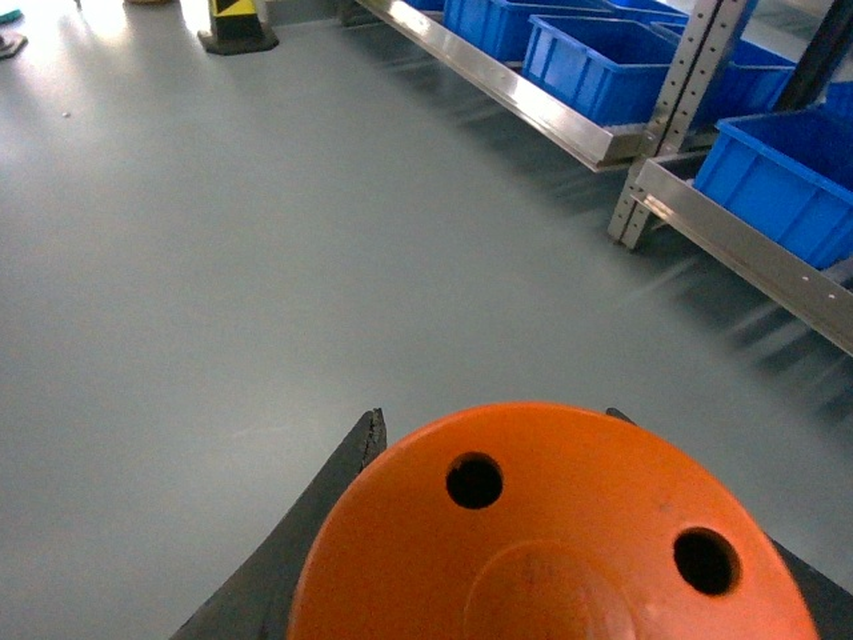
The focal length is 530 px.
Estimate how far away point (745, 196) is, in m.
1.148
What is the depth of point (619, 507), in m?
0.069
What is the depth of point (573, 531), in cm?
6.8
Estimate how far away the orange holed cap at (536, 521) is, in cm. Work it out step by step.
Actual size ≈ 5.5 cm
Endpoints: (327, 521), (752, 521)
Apparent size = 752 - 327 = 425 px
Distance = focal length · actual size / apparent size = 530 · 5.5 / 425 = 6.9 cm
